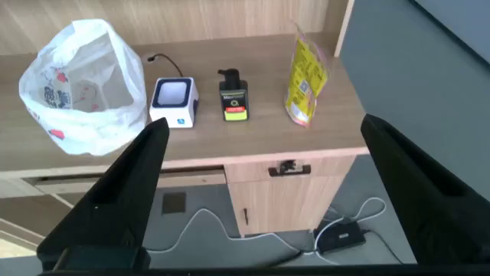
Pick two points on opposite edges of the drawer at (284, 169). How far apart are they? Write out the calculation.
Physical span ≈ 30.4 cm
Edges: (226, 173), (351, 165)
Span in pixels = √((351 - 226)² + (173 - 165)²) = 125 px
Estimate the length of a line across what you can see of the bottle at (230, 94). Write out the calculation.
Physical span ≈ 5.6 cm
Edges: (220, 95), (247, 94)
Span in pixels = √((247 - 220)² + (95 - 94)²) = 27 px
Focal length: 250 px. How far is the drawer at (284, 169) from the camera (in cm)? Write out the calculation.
Depth = focal length × physical span / span in pixels = 250 × 30.4 / 125 = 60.8 cm
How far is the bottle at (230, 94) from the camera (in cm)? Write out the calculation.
Depth = focal length × physical span / span in pixels = 250 × 5.6 / 27 = 51.9 cm
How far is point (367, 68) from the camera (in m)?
1.809
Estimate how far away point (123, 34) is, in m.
0.768
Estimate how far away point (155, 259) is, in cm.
106.5
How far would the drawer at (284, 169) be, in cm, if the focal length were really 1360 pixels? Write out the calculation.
Depth = focal length × physical span / span in pixels = 1360 × 30.4 / 125 = 330.8 cm
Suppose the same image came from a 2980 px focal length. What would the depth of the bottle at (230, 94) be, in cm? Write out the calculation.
Depth = focal length × physical span / span in pixels = 2980 × 5.6 / 27 = 618.1 cm
